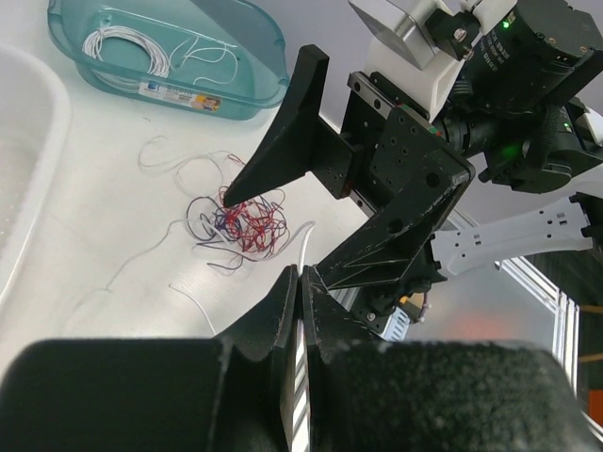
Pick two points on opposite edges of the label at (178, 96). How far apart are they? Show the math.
Real size ~ 12.5 cm
Opposite edges: (140, 87), (219, 106)
Apparent size = sqrt((219 - 140)**2 + (106 - 87)**2) = 81 px
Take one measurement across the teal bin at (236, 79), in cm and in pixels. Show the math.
Real size ~ 35.5 cm
Opposite edges: (73, 60), (285, 60)
Apparent size = 285 - 73 = 212 px
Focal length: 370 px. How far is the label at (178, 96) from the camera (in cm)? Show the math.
Distance = focal length * real size / apparent size = 370 * 12.5 / 81 = 57.1 cm
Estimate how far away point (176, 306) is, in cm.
51.3
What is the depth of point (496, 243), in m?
0.52
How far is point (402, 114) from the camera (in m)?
0.21
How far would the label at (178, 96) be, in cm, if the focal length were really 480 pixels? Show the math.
Distance = focal length * real size / apparent size = 480 * 12.5 / 81 = 74.1 cm
